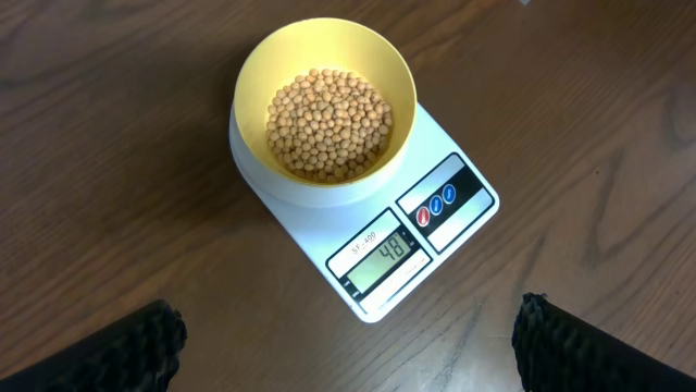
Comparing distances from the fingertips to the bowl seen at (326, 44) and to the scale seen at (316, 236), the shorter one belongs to the scale.
